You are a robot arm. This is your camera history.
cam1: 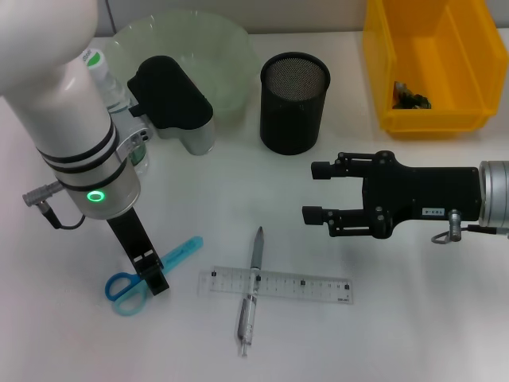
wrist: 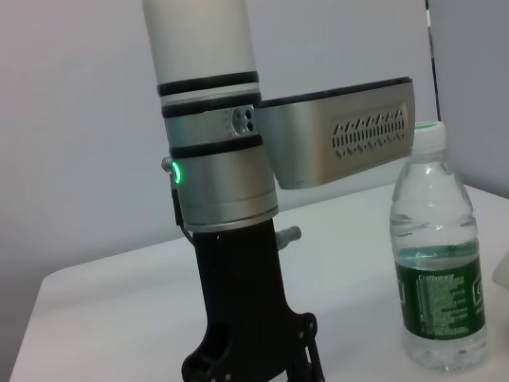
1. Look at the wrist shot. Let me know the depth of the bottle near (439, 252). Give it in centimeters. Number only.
38.9
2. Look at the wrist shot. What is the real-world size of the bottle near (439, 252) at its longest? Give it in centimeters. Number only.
17.6
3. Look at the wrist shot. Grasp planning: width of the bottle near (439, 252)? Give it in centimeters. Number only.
5.9
